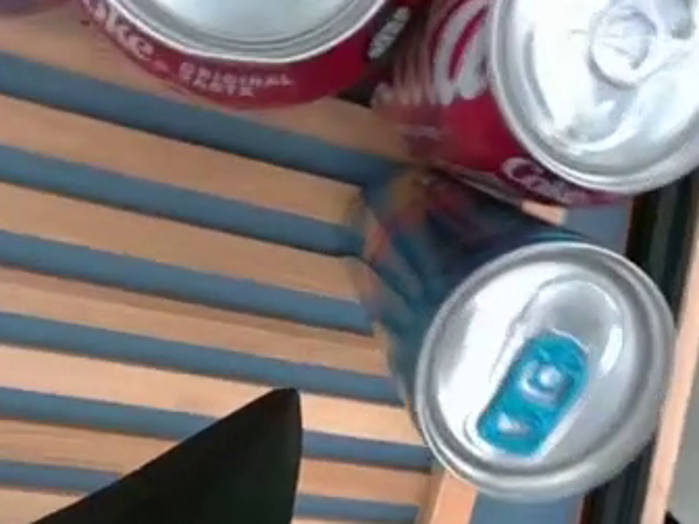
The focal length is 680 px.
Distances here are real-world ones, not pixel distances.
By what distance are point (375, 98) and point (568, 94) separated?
9.4 cm

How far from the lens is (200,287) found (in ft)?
0.801

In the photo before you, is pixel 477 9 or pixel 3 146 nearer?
pixel 477 9

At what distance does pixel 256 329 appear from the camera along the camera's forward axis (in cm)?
24.7

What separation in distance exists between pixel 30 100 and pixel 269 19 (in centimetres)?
14.3

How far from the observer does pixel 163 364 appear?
250 millimetres

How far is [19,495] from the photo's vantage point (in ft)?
0.824

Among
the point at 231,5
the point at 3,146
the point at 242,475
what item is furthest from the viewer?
the point at 3,146

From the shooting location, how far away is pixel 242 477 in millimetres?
82

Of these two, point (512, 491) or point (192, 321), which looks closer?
point (512, 491)

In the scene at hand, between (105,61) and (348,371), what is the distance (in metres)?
0.129

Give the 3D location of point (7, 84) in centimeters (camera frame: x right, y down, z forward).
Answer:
(-10.1, -5.3, 22.5)

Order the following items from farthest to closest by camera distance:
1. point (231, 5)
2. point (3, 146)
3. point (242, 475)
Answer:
1. point (3, 146)
2. point (231, 5)
3. point (242, 475)

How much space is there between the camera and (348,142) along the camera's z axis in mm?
236

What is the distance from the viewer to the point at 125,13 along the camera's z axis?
11.1 centimetres

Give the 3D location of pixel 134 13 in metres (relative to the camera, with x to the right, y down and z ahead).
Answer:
(-0.032, -0.037, 0.111)

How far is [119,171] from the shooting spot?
23.2 cm

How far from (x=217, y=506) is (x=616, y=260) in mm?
80

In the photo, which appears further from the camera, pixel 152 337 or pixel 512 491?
pixel 152 337

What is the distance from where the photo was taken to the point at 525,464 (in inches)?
4.92

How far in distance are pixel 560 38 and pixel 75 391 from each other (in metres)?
0.203

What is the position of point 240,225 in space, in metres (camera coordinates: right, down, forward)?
(-0.036, -0.012, 0.240)
